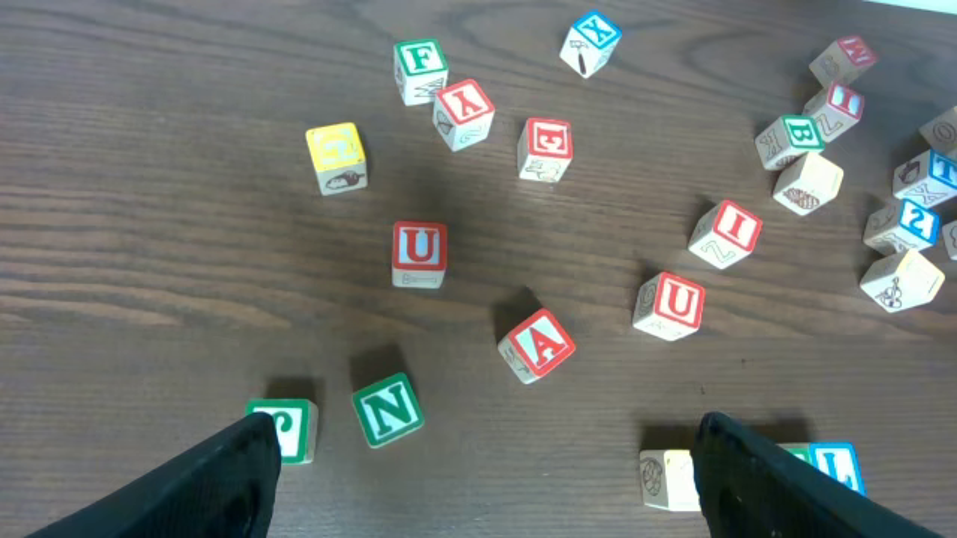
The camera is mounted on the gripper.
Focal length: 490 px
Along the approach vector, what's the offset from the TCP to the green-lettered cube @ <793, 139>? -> 297 mm in the pointing direction.
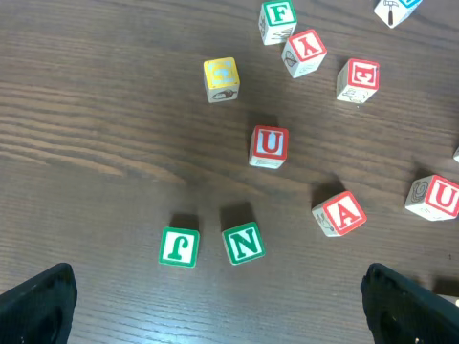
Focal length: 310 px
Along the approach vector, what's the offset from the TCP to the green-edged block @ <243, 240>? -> 136 mm in the pointing direction.
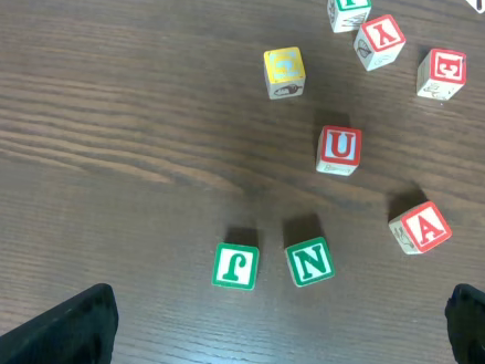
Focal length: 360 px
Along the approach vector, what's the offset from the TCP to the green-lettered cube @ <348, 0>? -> 278 mm in the pointing direction.
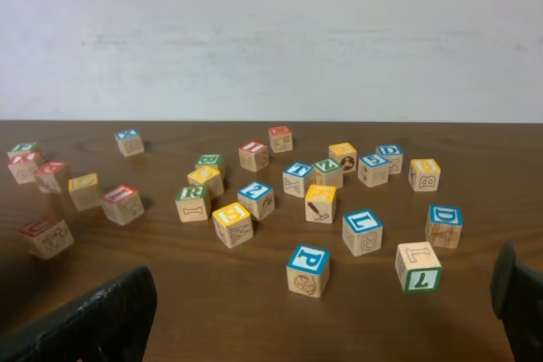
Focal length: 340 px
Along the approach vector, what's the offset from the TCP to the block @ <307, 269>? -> 150 mm in the pointing direction.
